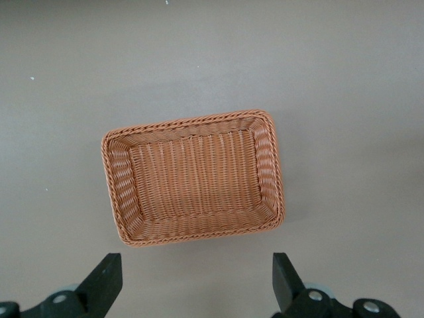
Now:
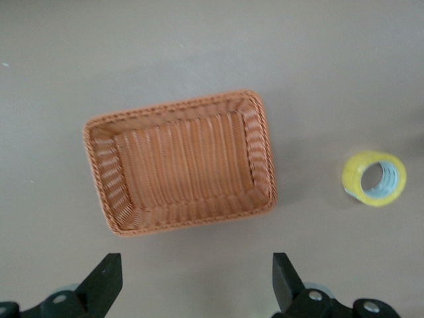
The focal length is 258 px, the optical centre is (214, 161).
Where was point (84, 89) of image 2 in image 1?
[104, 103]
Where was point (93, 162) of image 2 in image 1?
[109, 173]
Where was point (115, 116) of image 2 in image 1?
[132, 129]
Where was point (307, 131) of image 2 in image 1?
[314, 150]
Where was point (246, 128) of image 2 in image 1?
[256, 146]
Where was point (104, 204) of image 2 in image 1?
[116, 214]
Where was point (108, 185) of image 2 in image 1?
[121, 196]
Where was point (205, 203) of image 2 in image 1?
[214, 216]
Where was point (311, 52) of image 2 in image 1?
[319, 76]
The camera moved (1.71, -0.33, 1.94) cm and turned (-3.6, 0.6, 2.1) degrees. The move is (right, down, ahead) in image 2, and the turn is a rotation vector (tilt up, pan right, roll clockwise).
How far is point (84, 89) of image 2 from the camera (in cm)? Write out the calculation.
Match in image 1: (104, 103)
Lens distortion: small
Without the rotation = (104, 103) rotated by (3.6, -0.6, -2.1) degrees = (97, 90)
Disparity in x = 97 − 84 = 13 px
Pixels from centre = 97 − 214 = -117 px
Depth = (focal length × move right − pixels from centre × move ahead) ÷ disparity = (258 × 1.71 − (-117) × 1.94) ÷ 13 = (441.18 − (-226.98)) ÷ 13 = 668.16 ÷ 13 = 51.4 cm
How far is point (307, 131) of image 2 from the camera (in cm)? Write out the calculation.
Match in image 1: (314, 150)
Lens distortion: small
Without the rotation = (314, 150) rotated by (3.6, -0.6, -2.1) degrees = (311, 130)
Disparity in x = 311 − 307 = 4 px, too small to triangulate
Depth by eye ≈ 54.1 cm
